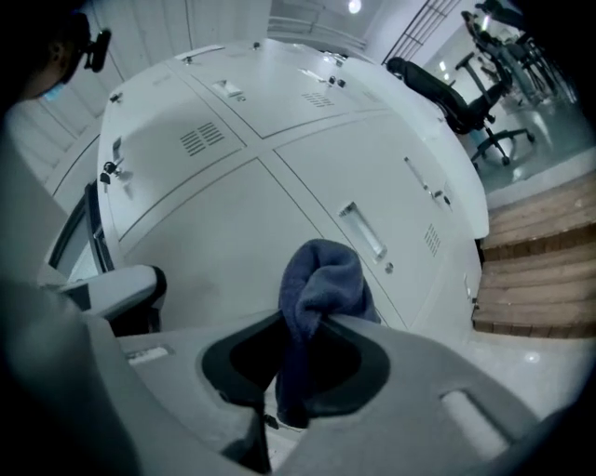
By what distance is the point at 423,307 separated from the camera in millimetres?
229

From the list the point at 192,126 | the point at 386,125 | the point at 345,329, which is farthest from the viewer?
the point at 386,125

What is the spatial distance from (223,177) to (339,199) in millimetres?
182

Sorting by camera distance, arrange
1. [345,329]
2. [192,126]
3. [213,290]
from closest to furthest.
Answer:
[345,329] → [213,290] → [192,126]

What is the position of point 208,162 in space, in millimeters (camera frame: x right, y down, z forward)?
(-140, -117, 180)

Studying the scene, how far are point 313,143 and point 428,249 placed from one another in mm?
342

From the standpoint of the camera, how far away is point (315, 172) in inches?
8.56

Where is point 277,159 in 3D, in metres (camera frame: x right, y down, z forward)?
(-0.035, -0.126, 0.206)

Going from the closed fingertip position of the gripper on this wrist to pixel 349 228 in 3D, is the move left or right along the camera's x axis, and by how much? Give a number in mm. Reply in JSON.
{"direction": "right", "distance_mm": 87}

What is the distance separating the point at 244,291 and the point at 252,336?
11.0 cm

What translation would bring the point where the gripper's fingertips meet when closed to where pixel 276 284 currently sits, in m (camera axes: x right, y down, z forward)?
(-0.022, 0.007, 0.068)

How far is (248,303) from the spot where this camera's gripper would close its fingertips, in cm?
8.5

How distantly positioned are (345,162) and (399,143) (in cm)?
24.9

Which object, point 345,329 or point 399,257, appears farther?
point 399,257

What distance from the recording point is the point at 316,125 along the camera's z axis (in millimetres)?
242

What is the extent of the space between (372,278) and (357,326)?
0.530 feet

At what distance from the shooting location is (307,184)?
210 mm

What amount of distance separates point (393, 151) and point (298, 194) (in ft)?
1.008

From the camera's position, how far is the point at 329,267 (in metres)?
0.099

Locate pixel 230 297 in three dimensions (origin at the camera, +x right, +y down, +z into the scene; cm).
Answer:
(-8.6, 7.5, 15.9)

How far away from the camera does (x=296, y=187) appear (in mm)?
205

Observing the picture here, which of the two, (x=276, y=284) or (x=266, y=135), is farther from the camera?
(x=266, y=135)

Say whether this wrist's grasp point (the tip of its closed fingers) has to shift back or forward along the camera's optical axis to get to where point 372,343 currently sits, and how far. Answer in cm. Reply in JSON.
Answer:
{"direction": "back", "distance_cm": 5.3}

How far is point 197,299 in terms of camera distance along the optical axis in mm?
148

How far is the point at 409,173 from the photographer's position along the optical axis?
0.946 ft

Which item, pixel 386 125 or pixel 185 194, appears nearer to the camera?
pixel 185 194

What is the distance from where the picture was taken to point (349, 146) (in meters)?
0.251
